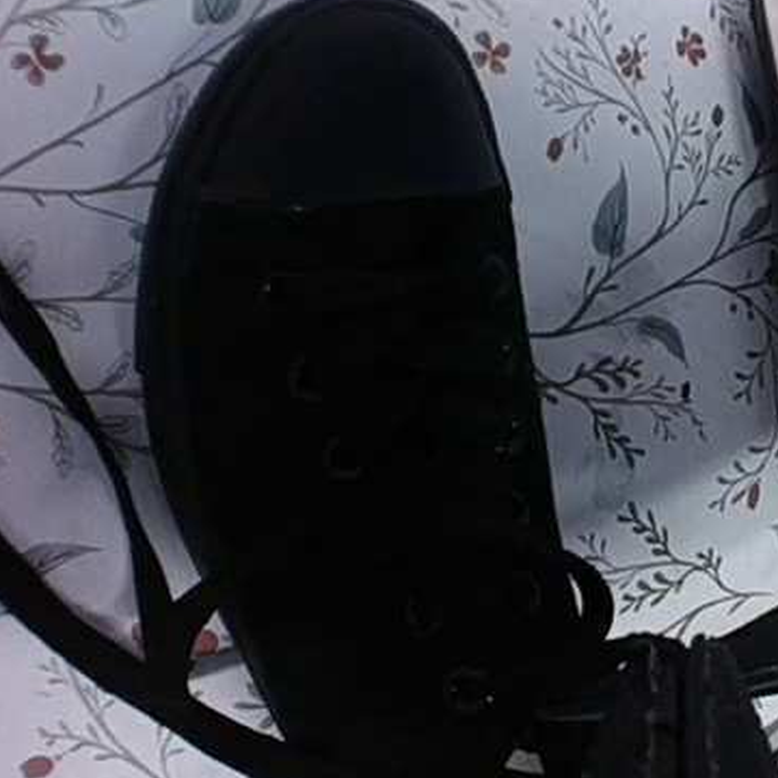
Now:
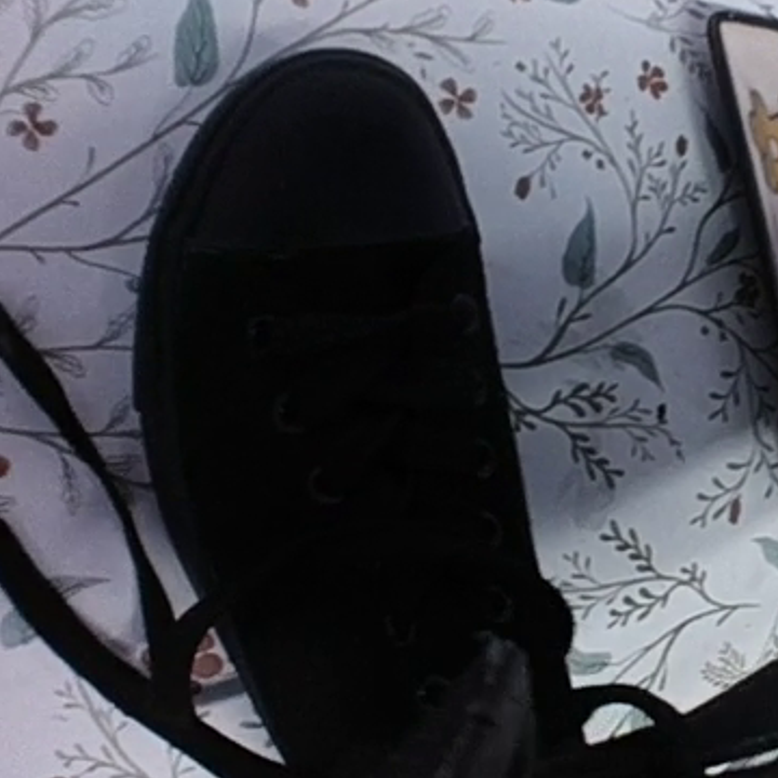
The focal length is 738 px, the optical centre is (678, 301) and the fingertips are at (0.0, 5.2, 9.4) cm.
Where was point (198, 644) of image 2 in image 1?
[199, 629]
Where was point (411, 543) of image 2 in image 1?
[431, 524]
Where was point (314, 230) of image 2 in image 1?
[337, 181]
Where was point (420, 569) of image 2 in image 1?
[439, 553]
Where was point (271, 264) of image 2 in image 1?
[289, 216]
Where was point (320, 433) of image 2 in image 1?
[337, 401]
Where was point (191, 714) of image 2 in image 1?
[187, 696]
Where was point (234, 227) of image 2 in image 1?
[250, 175]
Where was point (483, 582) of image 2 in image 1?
[511, 568]
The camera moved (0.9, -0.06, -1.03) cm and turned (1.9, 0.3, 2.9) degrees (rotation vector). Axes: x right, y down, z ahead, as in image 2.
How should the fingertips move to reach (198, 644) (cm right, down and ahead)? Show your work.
Same point in image 1: (199, 629)
Lens distortion: too large to triangulate
Estimated depth ~ 12.4 cm
Right of the camera ~ -10.4 cm
Down from the camera ~ 7.4 cm
From the fingertips = (right, down, depth) - fingertips = (-10.4, 7.4, 12.4) - (0.0, 5.2, 9.4) = (-10.4, 2.2, 3.0) cm
Between the fingers? no
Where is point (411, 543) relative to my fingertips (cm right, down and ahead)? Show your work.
Same point in image 1: (431, 524)
Lens distortion: too large to triangulate
Estimated depth ~ 13.6 cm
Right of the camera ~ -5.4 cm
Down from the camera ~ 4.9 cm
From the fingertips = (right, down, depth) - fingertips = (-5.4, 4.9, 13.6) - (0.0, 5.2, 9.4) = (-5.4, -0.3, 4.2) cm
Between the fingers? no
